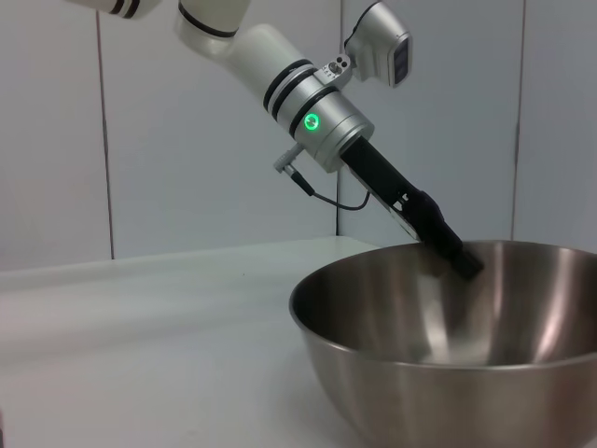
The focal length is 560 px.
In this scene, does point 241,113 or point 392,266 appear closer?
point 392,266

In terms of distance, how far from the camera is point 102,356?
497 mm

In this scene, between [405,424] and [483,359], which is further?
[483,359]

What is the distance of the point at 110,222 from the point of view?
0.86m

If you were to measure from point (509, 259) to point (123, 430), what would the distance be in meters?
0.30

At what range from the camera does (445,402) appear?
26.9 centimetres

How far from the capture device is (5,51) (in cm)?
76.0

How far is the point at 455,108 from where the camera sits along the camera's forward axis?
0.79 m

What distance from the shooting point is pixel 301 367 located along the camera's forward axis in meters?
0.48

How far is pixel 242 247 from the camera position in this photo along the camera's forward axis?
963 millimetres

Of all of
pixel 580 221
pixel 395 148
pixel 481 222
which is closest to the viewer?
pixel 580 221

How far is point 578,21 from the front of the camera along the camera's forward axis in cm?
61.3

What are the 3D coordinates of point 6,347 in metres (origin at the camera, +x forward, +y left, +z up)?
(0.516, 0.270, -0.111)

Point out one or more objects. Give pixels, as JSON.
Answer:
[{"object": "bowl", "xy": [449, 364]}]

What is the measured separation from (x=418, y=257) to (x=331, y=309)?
0.293 feet

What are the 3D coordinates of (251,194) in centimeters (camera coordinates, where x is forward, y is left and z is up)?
(96.4, 9.1, 5.3)

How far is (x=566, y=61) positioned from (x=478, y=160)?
16.8 cm

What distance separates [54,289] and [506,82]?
61.5 centimetres
